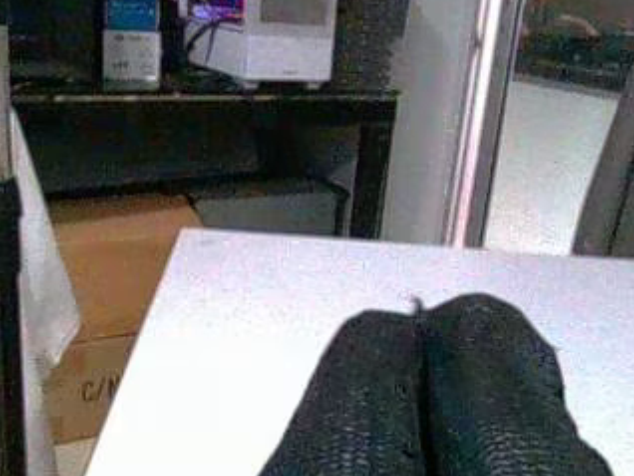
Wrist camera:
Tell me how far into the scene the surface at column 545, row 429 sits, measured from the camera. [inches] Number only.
2.7
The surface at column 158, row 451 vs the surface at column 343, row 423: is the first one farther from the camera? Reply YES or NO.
YES
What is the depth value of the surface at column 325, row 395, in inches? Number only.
2.9
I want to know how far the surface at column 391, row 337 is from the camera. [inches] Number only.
3.4
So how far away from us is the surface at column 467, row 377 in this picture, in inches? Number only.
3.0
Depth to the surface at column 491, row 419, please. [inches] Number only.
2.7
